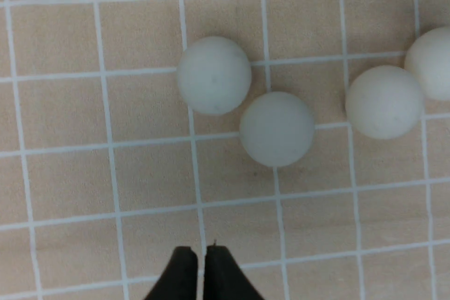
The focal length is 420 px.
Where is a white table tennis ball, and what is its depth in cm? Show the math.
Location: (214, 65)
Opposite edges: (214, 36), (214, 114)
Span in the image = 114 − 36 = 78 px
Actual span ≈ 3.9 cm
Distance = focal length × actual span / span in the image = 420 × 3.9 / 78 = 21.0 cm
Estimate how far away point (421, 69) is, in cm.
22.9
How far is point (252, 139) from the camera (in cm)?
21.9
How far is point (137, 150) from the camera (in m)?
0.239
